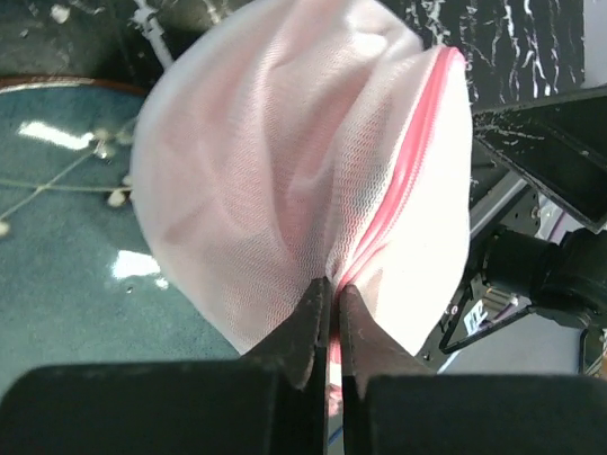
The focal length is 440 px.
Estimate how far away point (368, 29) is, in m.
0.154
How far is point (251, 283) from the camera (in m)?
0.144
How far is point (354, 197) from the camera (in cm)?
12.7
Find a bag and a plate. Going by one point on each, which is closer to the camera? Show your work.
Bag: pixel (286, 151), depth ≈ 14.6 cm
Plate: pixel (50, 230), depth ≈ 20.3 cm
Compare the depths: 14.6 < 20.3
Closer to the camera: bag
